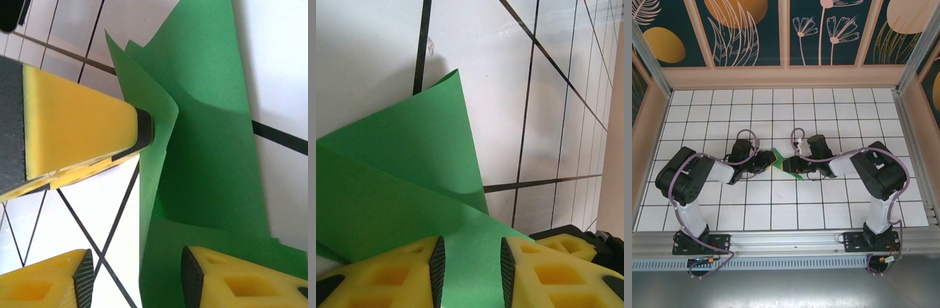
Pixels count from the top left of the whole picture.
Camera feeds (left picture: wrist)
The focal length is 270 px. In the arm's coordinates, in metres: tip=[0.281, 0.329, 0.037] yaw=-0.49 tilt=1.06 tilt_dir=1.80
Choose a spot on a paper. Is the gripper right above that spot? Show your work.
Paper: at (212, 154)
Where the gripper would land: (180, 257)
Error right in the picture ≈ 0.019 m
Error up in the picture ≈ 0.039 m
Picture right, in the arm's axes = (cos(yaw), sin(yaw)) = (cos(-0.49), sin(-0.49)) = (0.882, -0.471)
Picture up, in the arm's axes = (-sin(yaw), cos(yaw)) = (0.471, 0.882)
Move = error right · picture right + error up · picture up = 0.019 · (0.882, -0.471) + 0.039 · (0.471, 0.882) = (0.035, 0.025) m
Target = tip + move = (0.281, 0.329) + (0.035, 0.025) = (0.316, 0.354) m
Distance to move = √(0.035² + 0.025²) = 0.043 m
Lined up (within 0.02 m)? 0.043 ≥ 0.02, so no
